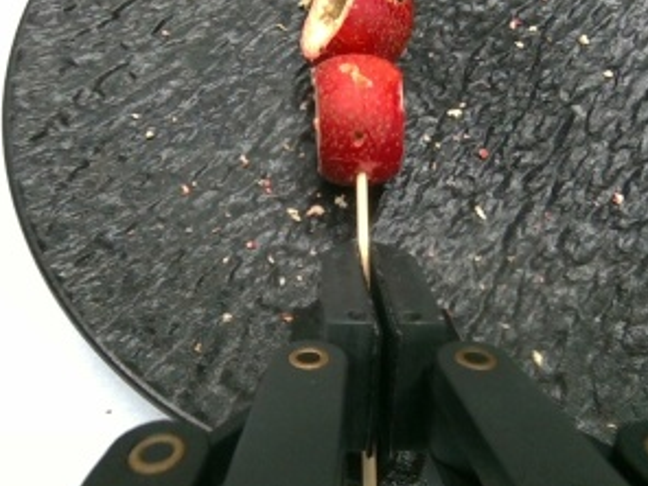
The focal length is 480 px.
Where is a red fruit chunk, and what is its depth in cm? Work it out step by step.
Location: (355, 79)
Opposite edges: (359, 55), (359, 171)
Size in pixels = 171 − 55 = 116 px
Actual size ≈ 2.4 cm
Distance from the camera = focal length × actual size / size in pixels = 480 × 2.4 / 116 = 9.9 cm
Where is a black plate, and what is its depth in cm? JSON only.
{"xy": [622, 290], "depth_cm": 11.7}
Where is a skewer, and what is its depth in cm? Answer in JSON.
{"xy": [364, 195], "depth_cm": 10.5}
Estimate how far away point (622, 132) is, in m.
0.136
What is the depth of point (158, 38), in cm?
13.4
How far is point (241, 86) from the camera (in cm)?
13.5
